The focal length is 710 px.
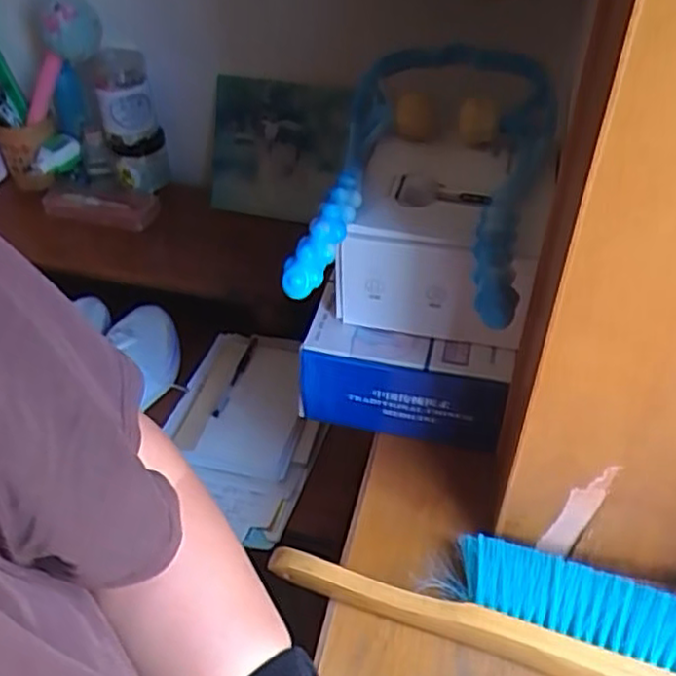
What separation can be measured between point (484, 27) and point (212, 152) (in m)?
0.57

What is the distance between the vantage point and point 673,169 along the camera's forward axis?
32.9 cm

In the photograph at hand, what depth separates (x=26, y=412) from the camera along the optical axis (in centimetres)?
25.5

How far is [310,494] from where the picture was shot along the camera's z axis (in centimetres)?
86.7

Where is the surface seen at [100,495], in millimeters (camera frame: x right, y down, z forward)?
(-90, 60, 271)

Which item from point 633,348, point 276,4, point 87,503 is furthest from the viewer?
point 276,4

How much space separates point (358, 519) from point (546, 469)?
0.18m

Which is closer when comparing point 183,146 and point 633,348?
point 633,348

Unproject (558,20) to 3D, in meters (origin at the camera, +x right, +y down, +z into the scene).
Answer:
(0.188, -0.270, 0.609)

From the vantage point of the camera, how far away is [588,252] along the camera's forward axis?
1.234 feet

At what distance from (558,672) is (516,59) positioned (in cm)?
52.7

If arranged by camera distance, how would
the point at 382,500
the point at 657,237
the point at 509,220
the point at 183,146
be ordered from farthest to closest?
1. the point at 183,146
2. the point at 382,500
3. the point at 509,220
4. the point at 657,237

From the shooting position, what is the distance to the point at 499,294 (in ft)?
1.60

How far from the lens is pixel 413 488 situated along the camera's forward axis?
639 mm

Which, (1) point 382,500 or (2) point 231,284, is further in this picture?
(2) point 231,284

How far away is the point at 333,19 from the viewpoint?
79.6 cm

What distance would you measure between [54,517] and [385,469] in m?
0.42

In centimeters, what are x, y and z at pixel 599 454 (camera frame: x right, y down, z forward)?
(17.4, 7.8, 47.6)

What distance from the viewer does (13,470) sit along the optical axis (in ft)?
0.80

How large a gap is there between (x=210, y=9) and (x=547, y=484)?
29.81 inches

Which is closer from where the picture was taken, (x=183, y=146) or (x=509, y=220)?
(x=509, y=220)

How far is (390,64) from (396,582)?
51.2 centimetres

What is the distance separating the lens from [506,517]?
54.9 centimetres
